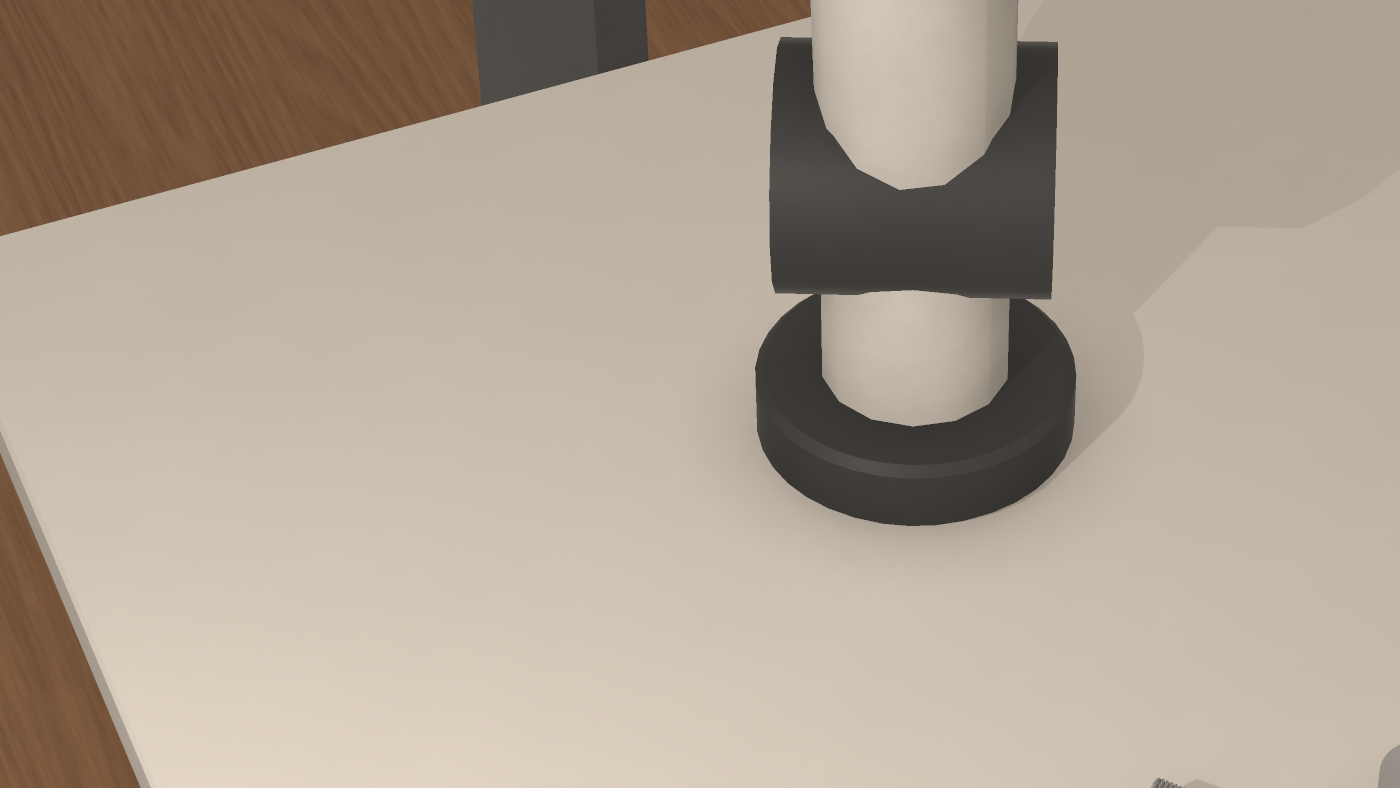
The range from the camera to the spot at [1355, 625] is 1.58 m.
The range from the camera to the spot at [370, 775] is 1.53 m.
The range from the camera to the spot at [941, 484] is 1.61 m.
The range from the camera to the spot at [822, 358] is 1.65 m.
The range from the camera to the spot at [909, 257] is 1.55 m.
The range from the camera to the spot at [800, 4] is 3.32 m.
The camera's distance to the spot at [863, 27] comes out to 1.47 m.
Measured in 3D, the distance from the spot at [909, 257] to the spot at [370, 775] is 0.30 m.
